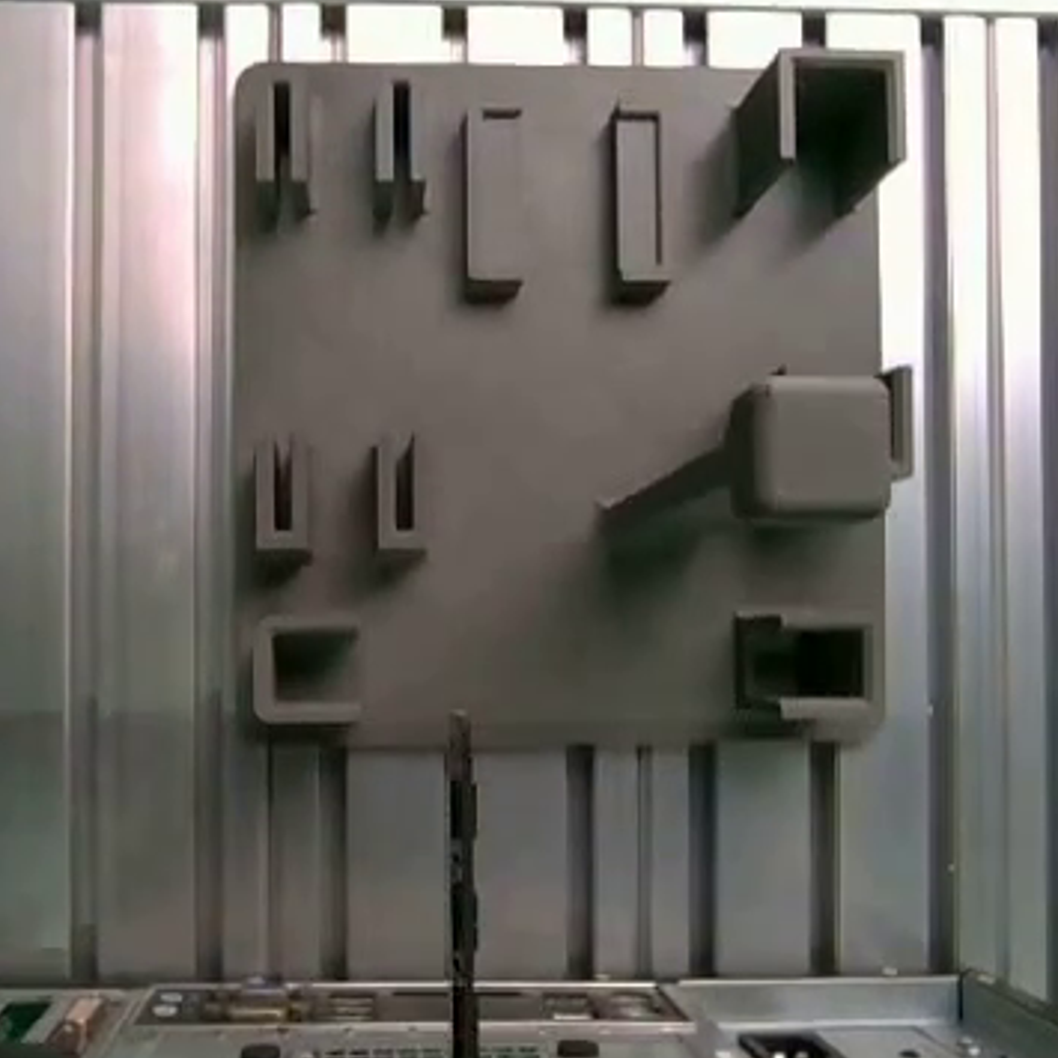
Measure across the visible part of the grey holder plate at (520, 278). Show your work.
Actual size ≈ 21.5 cm
Edge pixels: (561, 70), (578, 740)
Apparent size = sqrt((578 - 561)^2 + (740 - 70)^2) = 670 px
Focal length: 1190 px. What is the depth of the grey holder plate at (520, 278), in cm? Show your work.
Distance = focal length * actual size / apparent size = 1190 * 21.5 / 670 = 38.2 cm
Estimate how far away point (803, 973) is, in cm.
38.2
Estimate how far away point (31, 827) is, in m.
0.374
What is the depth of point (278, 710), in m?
0.333
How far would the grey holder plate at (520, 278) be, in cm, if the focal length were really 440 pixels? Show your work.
Distance = focal length * actual size / apparent size = 440 * 21.5 / 670 = 14.1 cm
